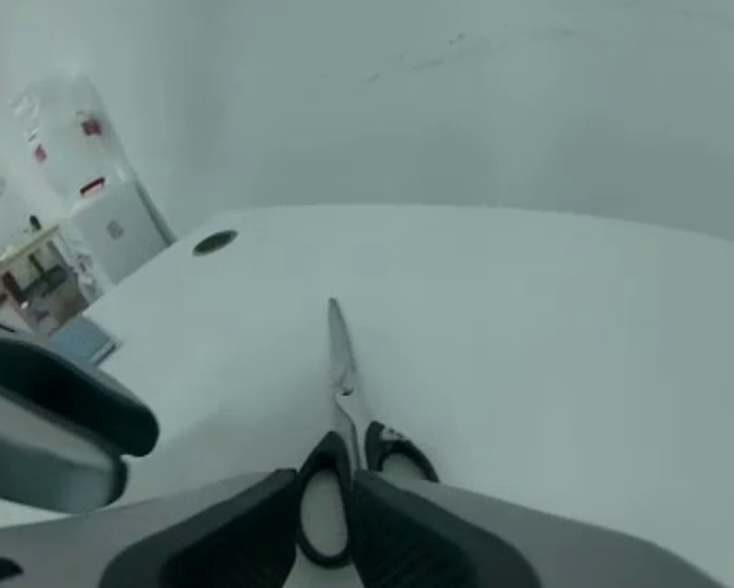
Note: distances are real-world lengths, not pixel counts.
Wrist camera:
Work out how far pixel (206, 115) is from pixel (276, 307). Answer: 27.3 inches
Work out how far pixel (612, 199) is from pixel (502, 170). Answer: 6.7 inches
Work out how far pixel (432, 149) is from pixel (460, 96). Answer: 3.7 inches
